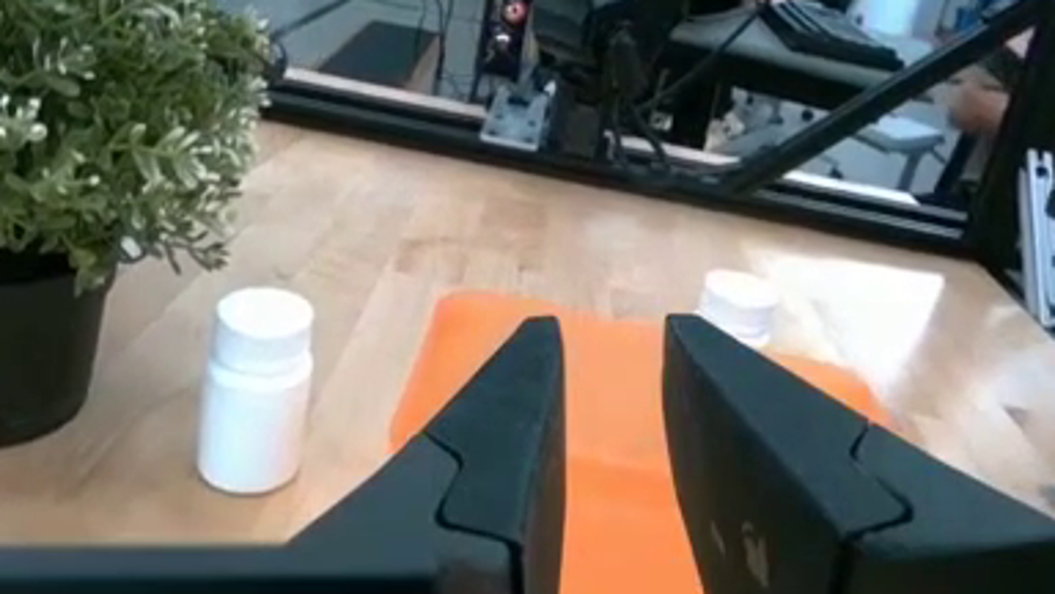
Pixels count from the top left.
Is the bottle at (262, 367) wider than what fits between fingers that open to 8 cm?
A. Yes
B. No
B

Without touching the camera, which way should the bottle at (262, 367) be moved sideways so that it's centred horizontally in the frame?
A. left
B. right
B

